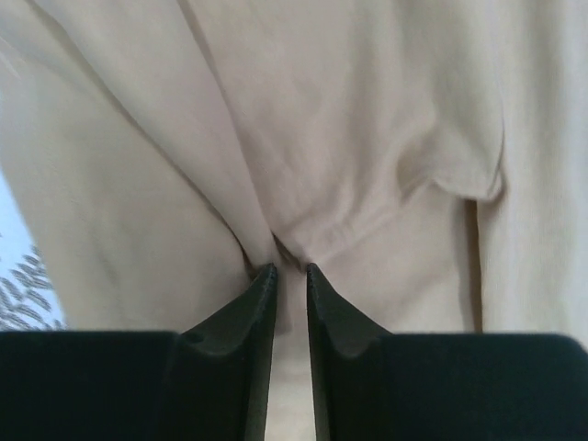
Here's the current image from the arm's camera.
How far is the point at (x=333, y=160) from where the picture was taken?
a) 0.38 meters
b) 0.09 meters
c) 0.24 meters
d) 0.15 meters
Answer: d) 0.15 meters
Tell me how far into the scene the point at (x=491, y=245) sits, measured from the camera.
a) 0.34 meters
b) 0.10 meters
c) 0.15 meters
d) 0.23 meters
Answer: c) 0.15 meters
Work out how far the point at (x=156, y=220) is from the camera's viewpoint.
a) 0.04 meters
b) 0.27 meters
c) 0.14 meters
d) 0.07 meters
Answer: c) 0.14 meters
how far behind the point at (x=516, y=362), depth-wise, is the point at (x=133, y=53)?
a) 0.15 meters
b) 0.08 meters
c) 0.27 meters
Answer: b) 0.08 meters
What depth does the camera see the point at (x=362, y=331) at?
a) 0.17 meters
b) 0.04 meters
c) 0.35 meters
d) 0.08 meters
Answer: d) 0.08 meters
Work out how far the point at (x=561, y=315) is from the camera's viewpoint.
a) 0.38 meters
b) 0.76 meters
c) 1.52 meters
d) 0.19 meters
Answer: d) 0.19 meters
